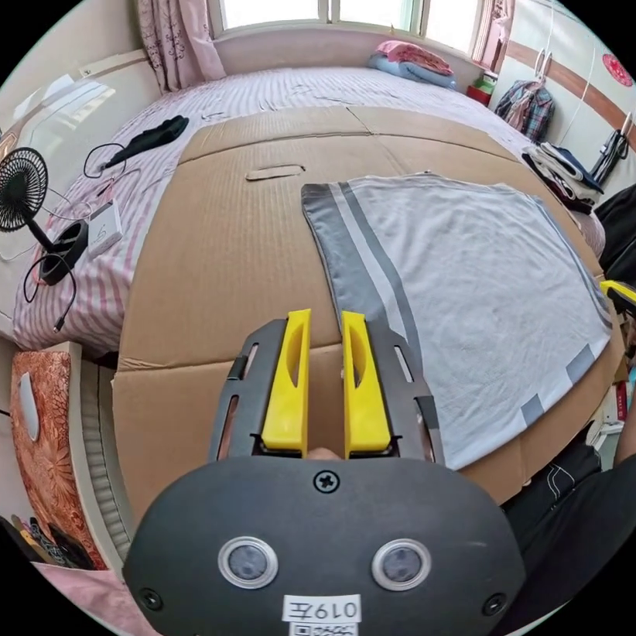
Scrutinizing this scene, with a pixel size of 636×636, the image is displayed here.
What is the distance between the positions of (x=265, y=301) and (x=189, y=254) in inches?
6.82

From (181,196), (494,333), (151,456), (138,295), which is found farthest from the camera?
(181,196)

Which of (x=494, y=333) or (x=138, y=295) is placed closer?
(x=494, y=333)

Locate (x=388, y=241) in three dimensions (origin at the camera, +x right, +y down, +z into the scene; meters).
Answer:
(0.108, -0.116, 0.308)

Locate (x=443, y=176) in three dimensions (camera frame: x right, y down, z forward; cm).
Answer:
(28.4, -31.8, 37.9)

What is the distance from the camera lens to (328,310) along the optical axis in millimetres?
279

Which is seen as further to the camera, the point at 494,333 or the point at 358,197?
the point at 358,197

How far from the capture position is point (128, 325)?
27.6 cm

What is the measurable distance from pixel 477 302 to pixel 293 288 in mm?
271

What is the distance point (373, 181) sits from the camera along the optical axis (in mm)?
359

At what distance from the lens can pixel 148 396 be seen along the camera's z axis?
9.27 inches

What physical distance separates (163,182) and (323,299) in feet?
1.869

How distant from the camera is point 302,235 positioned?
1.075ft

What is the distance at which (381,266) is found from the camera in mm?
290

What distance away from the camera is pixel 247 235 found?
0.331 m

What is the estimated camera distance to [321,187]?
0.360m

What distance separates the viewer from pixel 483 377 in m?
0.232

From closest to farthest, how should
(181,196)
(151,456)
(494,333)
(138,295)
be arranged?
(151,456) → (494,333) → (138,295) → (181,196)

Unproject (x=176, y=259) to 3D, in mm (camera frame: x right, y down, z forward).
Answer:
(-243, -99, 320)

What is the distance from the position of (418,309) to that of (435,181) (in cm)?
32.0

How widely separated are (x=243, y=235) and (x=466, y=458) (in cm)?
45.8

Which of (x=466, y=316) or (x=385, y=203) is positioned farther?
(x=385, y=203)

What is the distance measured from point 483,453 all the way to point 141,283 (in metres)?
0.584
